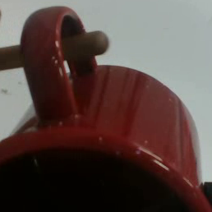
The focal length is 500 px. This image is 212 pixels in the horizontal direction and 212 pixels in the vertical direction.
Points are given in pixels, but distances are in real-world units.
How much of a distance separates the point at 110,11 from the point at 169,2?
0.273 ft

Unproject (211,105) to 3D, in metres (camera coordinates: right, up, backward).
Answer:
(0.121, 0.000, -0.567)

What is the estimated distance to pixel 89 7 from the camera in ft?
2.033

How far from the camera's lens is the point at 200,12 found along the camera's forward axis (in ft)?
2.122

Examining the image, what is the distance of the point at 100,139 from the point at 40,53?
2.8 centimetres

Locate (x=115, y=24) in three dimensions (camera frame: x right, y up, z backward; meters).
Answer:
(0.012, 0.100, -0.612)

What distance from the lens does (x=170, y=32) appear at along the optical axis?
0.619 m

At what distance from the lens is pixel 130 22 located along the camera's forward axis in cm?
61.8

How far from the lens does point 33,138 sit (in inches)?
5.03

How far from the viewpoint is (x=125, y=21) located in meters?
0.618

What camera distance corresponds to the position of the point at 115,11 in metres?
0.624

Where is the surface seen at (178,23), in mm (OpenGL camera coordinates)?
(92, 105, -631)

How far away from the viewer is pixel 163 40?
2.002 ft

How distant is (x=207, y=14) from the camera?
64.7 cm
